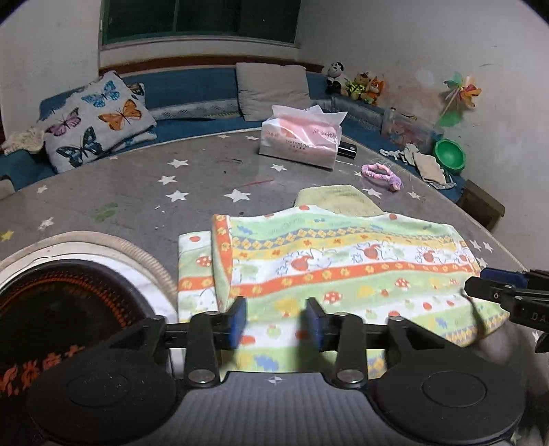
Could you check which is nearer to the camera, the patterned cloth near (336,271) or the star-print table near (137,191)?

patterned cloth

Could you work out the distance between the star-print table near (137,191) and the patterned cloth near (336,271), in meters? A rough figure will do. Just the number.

0.25

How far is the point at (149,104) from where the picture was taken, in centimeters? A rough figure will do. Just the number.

130

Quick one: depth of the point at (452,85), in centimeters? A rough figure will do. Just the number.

119

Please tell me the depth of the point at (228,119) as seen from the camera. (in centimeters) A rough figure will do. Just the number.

157

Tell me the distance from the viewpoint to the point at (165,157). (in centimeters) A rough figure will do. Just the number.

35

